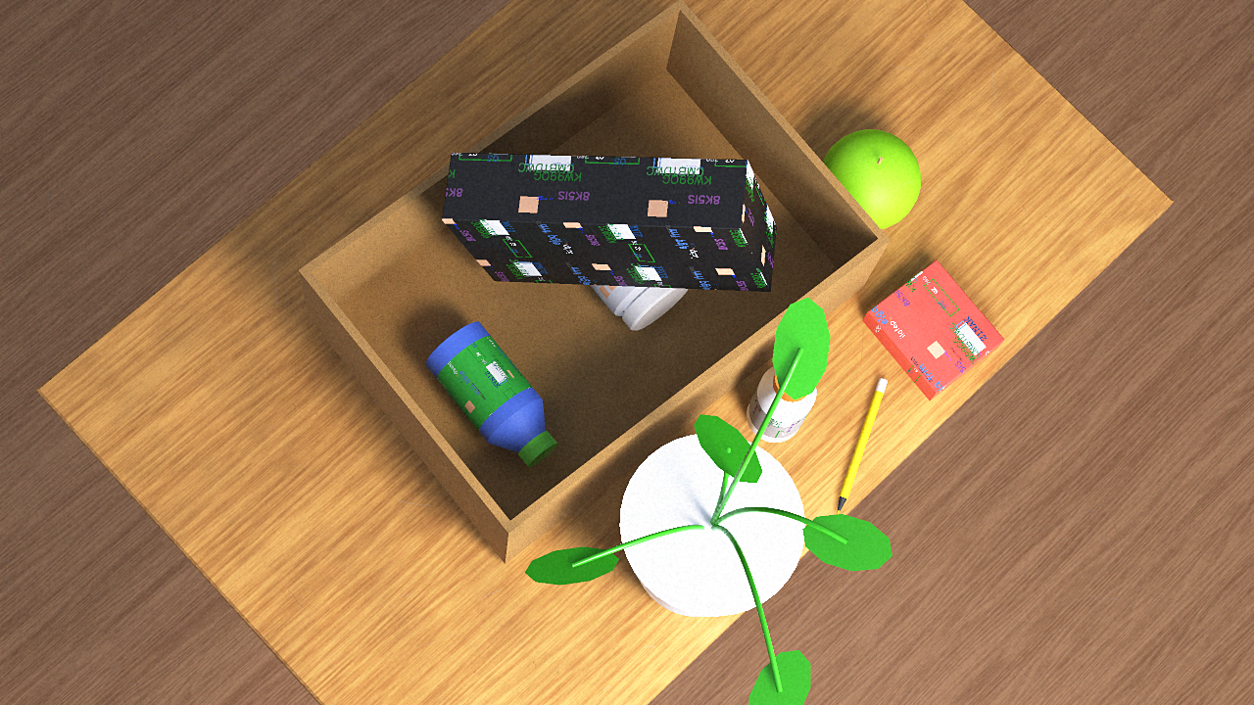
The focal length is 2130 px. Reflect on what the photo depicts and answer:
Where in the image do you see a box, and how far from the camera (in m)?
[612, 220], 1.562 m

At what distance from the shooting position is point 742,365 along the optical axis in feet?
5.54

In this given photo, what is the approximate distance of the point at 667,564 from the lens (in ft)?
5.19

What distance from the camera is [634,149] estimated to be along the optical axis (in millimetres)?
1806

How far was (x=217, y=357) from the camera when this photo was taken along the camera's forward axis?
172.9cm

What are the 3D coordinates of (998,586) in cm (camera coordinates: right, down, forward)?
(46.8, 29.4, 268.8)

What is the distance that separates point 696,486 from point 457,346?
23.1 centimetres

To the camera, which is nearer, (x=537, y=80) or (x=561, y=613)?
(x=561, y=613)

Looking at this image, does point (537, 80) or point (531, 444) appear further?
point (537, 80)

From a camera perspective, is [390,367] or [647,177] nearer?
[647,177]

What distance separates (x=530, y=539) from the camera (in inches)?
66.16

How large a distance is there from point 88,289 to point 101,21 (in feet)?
1.22

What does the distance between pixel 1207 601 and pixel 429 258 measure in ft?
4.45

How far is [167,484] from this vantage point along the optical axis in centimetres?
169.6

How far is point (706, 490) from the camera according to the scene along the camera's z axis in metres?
1.60

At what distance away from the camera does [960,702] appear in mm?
2642

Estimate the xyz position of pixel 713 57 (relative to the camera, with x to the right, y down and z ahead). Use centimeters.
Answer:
(7.0, -23.8, 172.2)

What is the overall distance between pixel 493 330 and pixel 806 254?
271 mm
